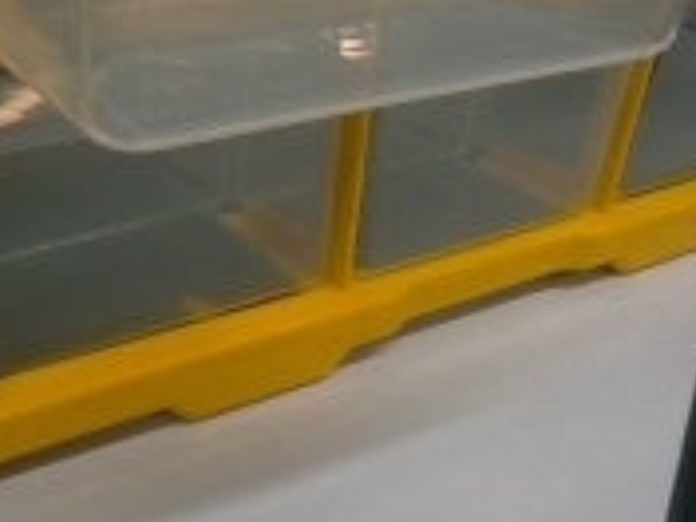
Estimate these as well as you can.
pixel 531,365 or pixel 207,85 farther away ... pixel 531,365
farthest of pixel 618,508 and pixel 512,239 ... pixel 512,239
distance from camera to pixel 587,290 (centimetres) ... 34.7
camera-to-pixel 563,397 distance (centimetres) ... 28.3
